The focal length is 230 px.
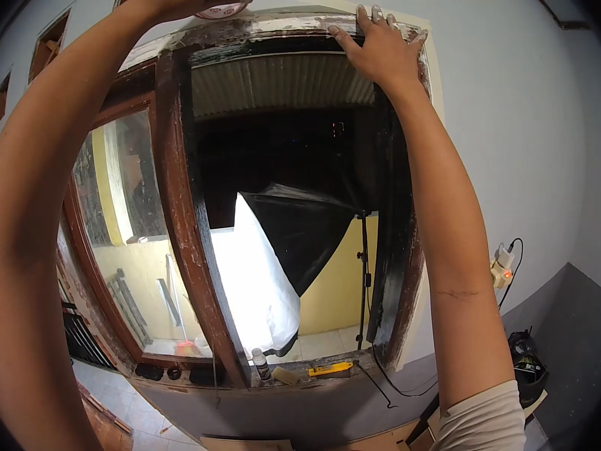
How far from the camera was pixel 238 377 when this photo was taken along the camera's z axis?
0.484 m

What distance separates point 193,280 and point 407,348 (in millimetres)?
562

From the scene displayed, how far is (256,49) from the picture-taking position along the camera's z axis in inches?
11.90

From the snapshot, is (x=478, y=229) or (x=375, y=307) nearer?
(x=478, y=229)

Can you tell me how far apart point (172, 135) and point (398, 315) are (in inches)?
22.67

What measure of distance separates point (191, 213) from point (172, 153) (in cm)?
10.2

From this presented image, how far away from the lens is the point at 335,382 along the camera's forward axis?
53.7 cm

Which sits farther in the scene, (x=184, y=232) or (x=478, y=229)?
(x=184, y=232)

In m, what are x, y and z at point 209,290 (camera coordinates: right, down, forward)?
(-0.169, 0.122, 0.393)

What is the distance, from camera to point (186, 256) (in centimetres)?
36.2

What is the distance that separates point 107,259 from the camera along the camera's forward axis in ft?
5.063

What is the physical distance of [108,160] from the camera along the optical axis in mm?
1639

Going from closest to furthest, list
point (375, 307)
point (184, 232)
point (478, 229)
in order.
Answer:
point (478, 229), point (184, 232), point (375, 307)

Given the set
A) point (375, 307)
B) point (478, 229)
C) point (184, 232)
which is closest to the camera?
point (478, 229)

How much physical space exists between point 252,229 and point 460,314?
22.85 inches

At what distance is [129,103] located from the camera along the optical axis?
31.8cm

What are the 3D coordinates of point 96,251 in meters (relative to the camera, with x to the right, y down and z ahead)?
(-1.796, 0.242, 1.424)

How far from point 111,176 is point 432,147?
2455 mm

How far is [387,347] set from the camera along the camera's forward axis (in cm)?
52.3

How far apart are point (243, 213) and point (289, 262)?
22.7 centimetres

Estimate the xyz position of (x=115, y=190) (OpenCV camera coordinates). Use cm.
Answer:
(-167.5, -31.5, 156.9)

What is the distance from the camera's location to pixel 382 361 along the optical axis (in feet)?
1.798
